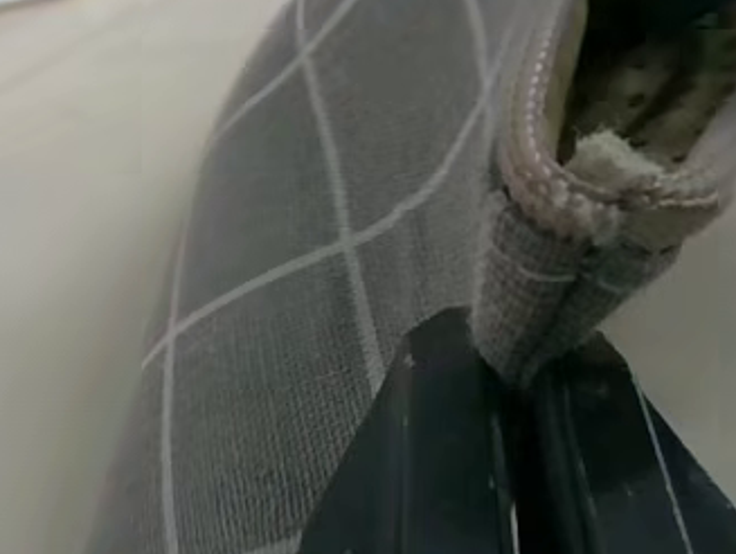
Q: Camera-wise, the spot at pixel (x=97, y=543) or the spot at pixel (x=327, y=546), which is closer?
A: the spot at pixel (x=327, y=546)
Q: Could you work out the distance between the spot at pixel (x=379, y=300) and the spot at pixel (x=97, y=543), in millimetres?
A: 56 millimeters
Q: By how much does the camera's distance to the spot at pixel (x=379, y=300) exceed its distance to the spot at pixel (x=732, y=183), in millimetres?
A: 59 millimeters
Q: Work out whether the spot at pixel (x=588, y=145) or the spot at pixel (x=354, y=383) is the more distant one.
A: the spot at pixel (x=354, y=383)
Q: Can you tell how far the spot at pixel (x=500, y=354) is from the camera, in millimetres?
A: 74 millimeters
Q: How far does the spot at pixel (x=588, y=145) sit from the spot at pixel (x=354, y=383), in millimetres?
A: 63 millimeters
Q: Compute the norm of the vector from the spot at pixel (x=327, y=546) to the spot at pixel (x=500, y=354). [millimetres]
A: 21 millimeters
